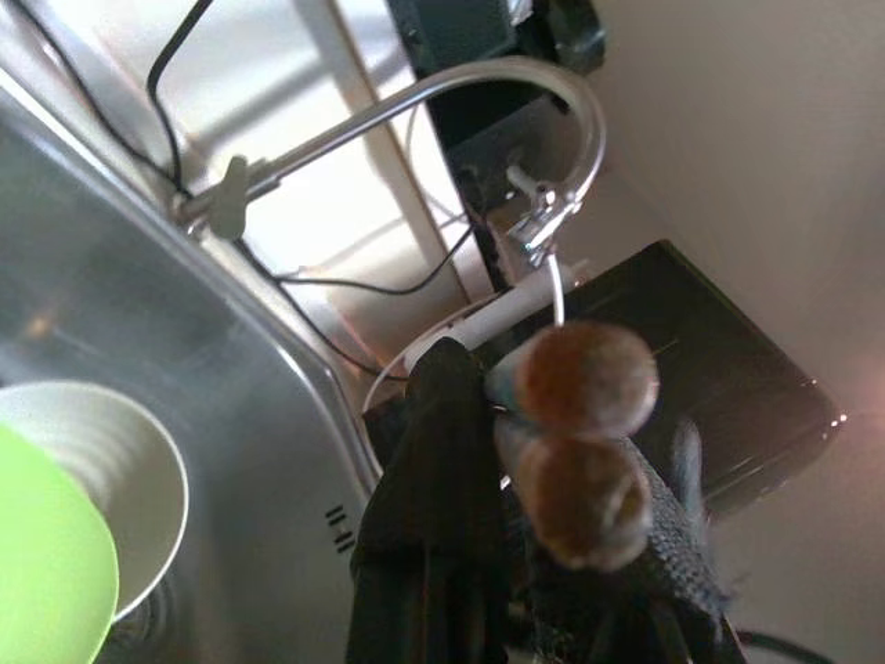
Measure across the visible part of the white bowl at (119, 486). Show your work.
True size ≈ 14.9 cm
Edges: (59, 380), (167, 570)
Size in pixels = √((167 - 59)² + (570 - 380)²) = 219 px
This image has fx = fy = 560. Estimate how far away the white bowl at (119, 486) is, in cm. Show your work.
Distance = focal length × true size / size in pixels = 560 × 14.9 / 219 = 38.1 cm
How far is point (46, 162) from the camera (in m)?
0.34
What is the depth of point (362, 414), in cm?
68.2
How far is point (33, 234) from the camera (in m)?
0.37
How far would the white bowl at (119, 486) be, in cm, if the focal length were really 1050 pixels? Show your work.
Distance = focal length × true size / size in pixels = 1050 × 14.9 / 219 = 71.4 cm
